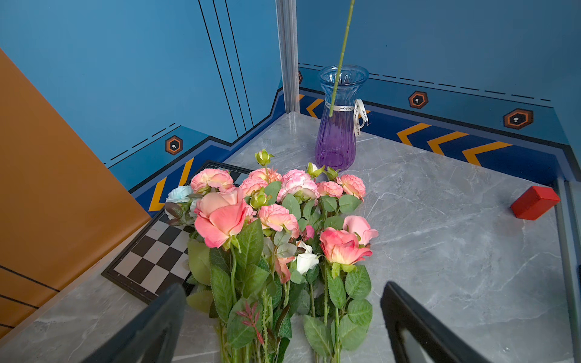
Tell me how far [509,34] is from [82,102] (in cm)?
79.0

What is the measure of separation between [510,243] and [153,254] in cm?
66.7

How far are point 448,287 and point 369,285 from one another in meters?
0.138

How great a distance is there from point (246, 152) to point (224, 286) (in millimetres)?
440

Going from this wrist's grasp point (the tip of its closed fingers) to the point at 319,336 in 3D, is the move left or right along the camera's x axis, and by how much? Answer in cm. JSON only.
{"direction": "right", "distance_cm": 4.9}

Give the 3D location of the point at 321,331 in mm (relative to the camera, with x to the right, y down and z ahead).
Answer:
(53, 203, 288)

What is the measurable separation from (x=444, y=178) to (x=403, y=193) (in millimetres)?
115

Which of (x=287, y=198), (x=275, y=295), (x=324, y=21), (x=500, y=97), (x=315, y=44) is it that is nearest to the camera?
(x=275, y=295)

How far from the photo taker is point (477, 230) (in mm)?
398

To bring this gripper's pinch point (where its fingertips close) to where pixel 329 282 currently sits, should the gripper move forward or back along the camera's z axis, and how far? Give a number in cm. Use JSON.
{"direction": "forward", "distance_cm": 21.6}

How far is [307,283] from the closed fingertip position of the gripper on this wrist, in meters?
0.282

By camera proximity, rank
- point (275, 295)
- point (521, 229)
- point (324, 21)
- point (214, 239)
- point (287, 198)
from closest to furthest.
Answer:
1. point (214, 239)
2. point (275, 295)
3. point (287, 198)
4. point (521, 229)
5. point (324, 21)

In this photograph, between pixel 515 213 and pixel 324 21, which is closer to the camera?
pixel 515 213

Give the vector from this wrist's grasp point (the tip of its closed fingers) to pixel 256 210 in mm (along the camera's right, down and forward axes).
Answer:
(-45, -2, 228)

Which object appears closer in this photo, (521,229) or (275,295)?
(275,295)

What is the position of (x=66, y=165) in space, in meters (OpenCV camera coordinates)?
(-0.387, -0.021, 0.360)

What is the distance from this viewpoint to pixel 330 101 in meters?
0.432

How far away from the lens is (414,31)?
0.471 metres

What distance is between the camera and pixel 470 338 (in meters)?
0.293

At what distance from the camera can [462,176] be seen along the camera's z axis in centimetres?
49.2

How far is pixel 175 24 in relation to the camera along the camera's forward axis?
419 millimetres

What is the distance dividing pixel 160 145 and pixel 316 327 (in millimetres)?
473

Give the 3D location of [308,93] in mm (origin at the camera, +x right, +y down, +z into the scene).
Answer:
(89, -295, 755)

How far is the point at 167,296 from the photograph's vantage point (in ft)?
0.264

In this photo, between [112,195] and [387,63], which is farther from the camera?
[387,63]

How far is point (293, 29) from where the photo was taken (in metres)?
0.638

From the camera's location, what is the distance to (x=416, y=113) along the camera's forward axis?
0.567 metres
